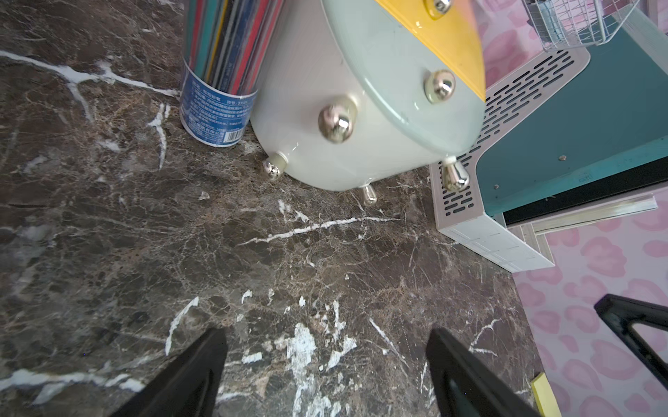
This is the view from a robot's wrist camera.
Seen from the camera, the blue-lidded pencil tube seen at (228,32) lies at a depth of 16 cm.
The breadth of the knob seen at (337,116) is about 3 cm.
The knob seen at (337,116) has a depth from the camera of 16 cm.
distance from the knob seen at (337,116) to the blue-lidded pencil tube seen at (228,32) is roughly 9 cm
